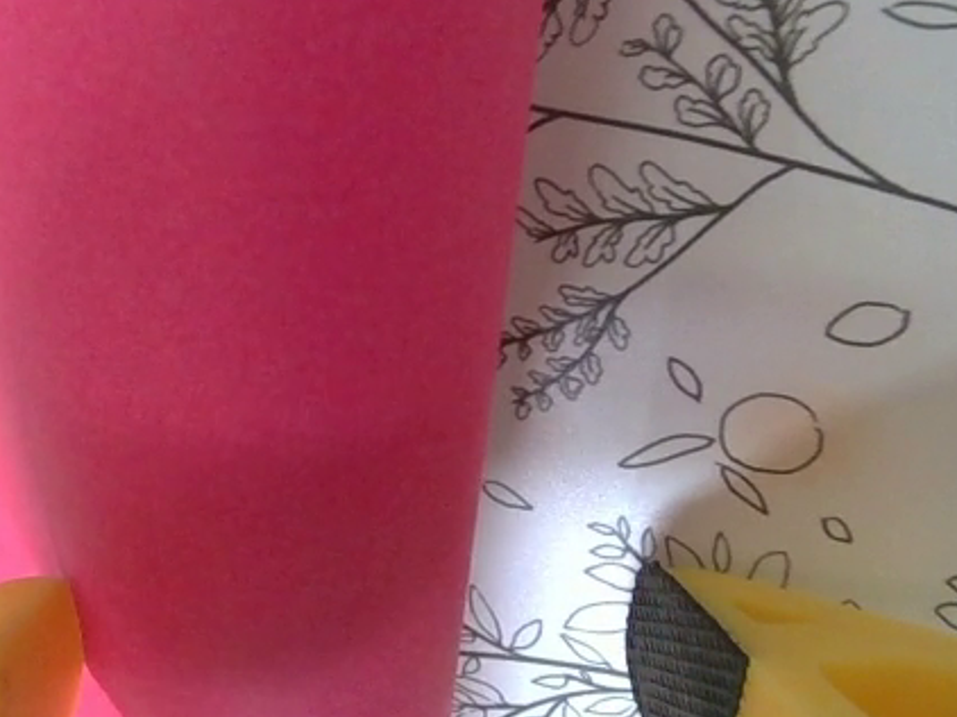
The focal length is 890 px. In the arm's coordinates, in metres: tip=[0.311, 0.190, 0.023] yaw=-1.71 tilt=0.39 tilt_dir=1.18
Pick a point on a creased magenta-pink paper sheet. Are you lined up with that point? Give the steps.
Creased magenta-pink paper sheet: pixel (173, 7)
Where the gripper would land: (360, 611)
Gap right in the picture ≈ -0.014 m
Gap up in the picture ≈ 0.061 m
Picture right, in the arm's axes = (cos(yaw), sin(yaw)) = (cos(-1.71), sin(-1.71)) = (-0.139, -0.990)
Picture up, in the arm's axes = (-sin(yaw), cos(yaw)) = (0.990, -0.139)
Move = gap right × picture right + gap up × picture up = -0.014 × (-0.139, -0.990) + 0.061 × (0.990, -0.139) = (0.062, 0.005) m
New position = tip + move = (0.311, 0.190) + (0.062, 0.005) = (0.373, 0.195) m
Length of the move = √(0.062² + 0.005²) = 0.062 m
Lined up (within 0.02 m)? 0.062 ≥ 0.02, so no
